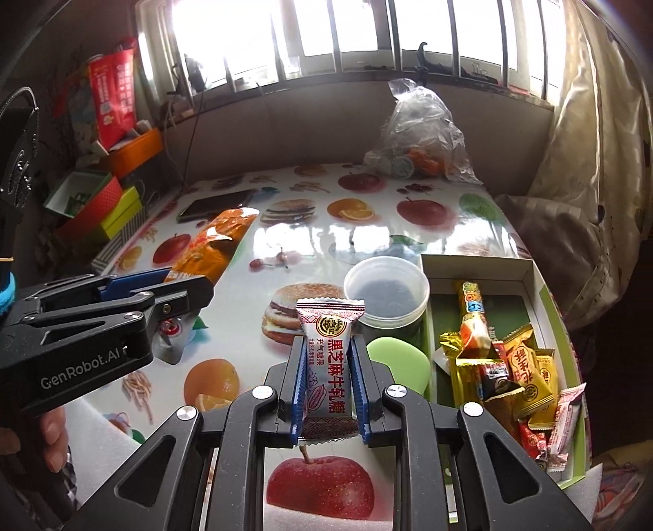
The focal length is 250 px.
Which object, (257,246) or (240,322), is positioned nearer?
(240,322)

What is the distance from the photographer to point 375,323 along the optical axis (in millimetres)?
180

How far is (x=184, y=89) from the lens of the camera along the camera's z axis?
0.48 meters

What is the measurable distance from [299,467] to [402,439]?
0.487ft

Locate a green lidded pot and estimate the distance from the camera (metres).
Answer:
(402,360), 0.146 metres

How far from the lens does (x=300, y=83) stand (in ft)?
1.53

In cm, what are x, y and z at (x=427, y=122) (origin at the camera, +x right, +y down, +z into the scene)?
(18.1, -27.7, 35.9)

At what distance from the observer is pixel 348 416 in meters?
0.10

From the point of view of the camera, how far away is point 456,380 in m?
0.17

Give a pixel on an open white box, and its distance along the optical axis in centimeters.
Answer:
[531,272], 22.1 centimeters

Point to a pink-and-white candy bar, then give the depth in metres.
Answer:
[329, 360], 0.105 metres

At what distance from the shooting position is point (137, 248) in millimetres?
426

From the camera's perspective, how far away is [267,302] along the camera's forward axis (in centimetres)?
28.2

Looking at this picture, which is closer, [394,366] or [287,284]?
[394,366]

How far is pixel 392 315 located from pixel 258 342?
0.14 m

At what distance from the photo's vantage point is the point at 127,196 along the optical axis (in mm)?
462

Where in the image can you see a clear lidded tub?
(386,292)

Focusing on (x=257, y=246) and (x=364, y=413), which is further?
(x=257, y=246)

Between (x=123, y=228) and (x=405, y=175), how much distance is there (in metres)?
0.66

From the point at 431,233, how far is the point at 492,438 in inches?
12.58

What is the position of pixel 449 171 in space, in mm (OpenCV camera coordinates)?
(226, -193, 387)
